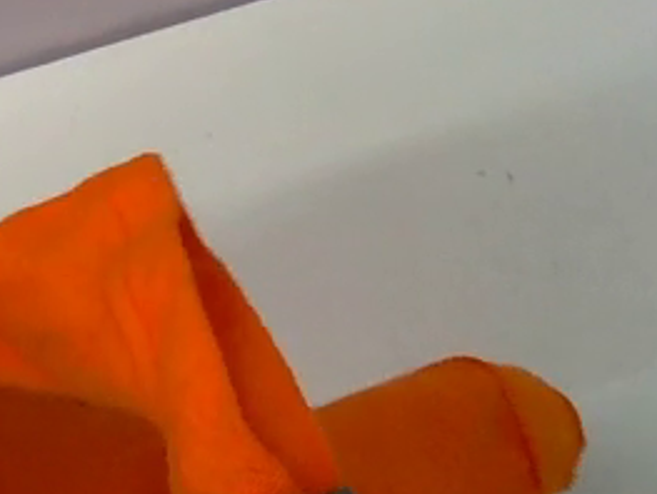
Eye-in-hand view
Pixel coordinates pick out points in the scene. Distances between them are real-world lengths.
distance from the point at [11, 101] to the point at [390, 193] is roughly 0.283 metres
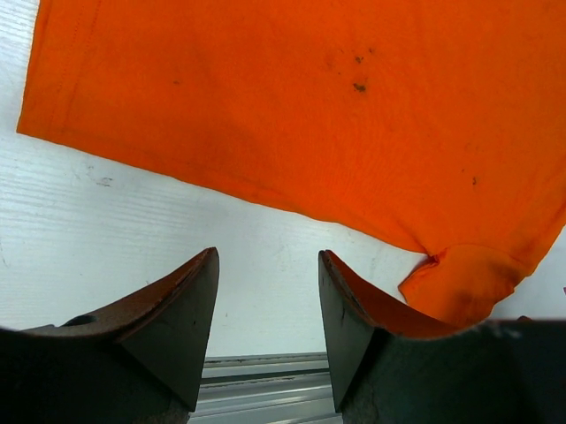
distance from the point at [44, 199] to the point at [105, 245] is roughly 0.046 metres
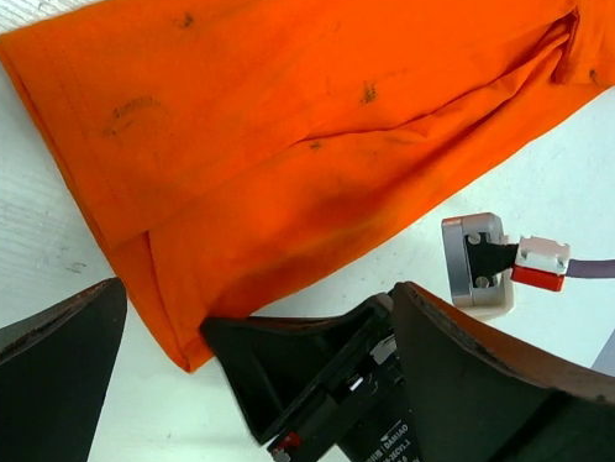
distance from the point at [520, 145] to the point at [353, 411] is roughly 0.294 metres
